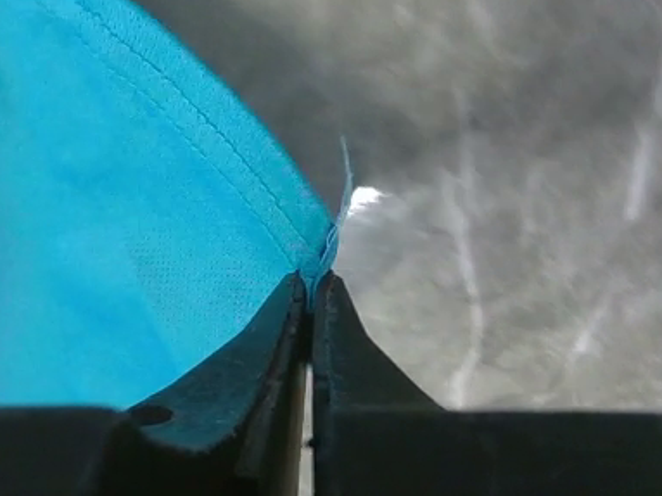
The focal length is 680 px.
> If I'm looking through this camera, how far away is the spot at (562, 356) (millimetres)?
About 199 millimetres.
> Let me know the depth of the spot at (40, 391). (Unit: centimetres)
About 22.9 centimetres.
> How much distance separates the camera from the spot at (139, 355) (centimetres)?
About 21.5 centimetres.
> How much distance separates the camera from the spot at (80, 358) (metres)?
About 0.219 metres.
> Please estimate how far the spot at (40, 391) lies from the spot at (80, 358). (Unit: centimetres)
About 2.3 centimetres.
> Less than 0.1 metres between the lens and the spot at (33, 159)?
No.
